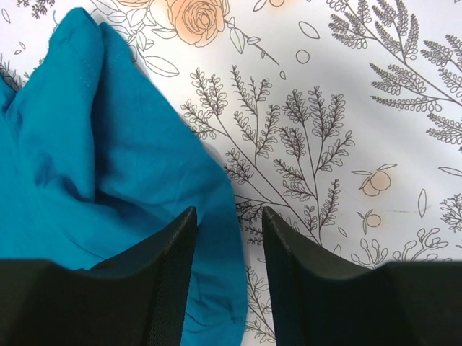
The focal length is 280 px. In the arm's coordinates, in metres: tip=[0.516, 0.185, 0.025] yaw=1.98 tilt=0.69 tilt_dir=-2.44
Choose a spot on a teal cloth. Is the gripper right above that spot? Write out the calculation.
Teal cloth: at (103, 165)
Where the gripper would land: (230, 210)
Gap right in the picture ≈ -0.070 m
Gap up in the picture ≈ 0.023 m
Picture right, in the arm's axes = (cos(yaw), sin(yaw)) = (cos(1.98), sin(1.98)) = (-0.398, 0.917)
Picture up, in the arm's axes = (-sin(yaw), cos(yaw)) = (-0.917, -0.398)
Move = gap right × picture right + gap up × picture up = -0.070 × (-0.398, 0.917) + 0.023 × (-0.917, -0.398) = (0.007, -0.073) m
New position = tip + move = (0.516, 0.185) + (0.007, -0.073) = (0.523, 0.112) m
Length of the move = √(0.007² + (-0.073)²) = 0.073 m
Lined up (within 0.02 m)? 0.073 ≥ 0.02, so no
